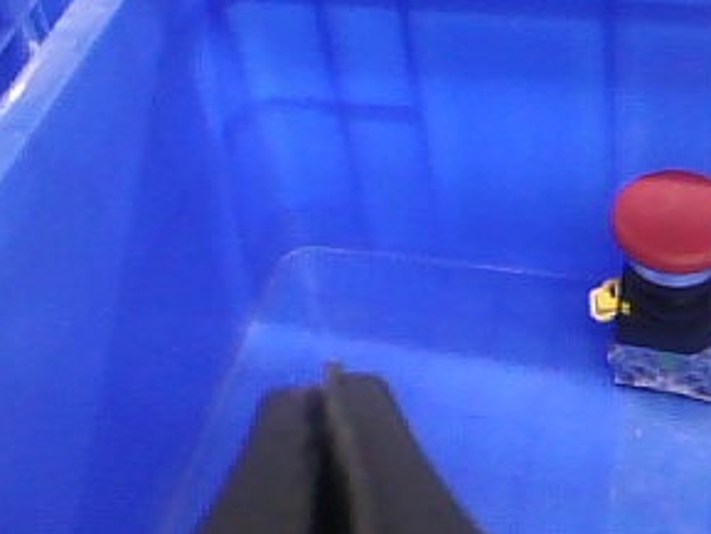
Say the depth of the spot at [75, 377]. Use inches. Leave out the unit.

13.0

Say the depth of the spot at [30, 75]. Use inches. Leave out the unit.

12.0

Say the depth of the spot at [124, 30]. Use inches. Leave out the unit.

13.0

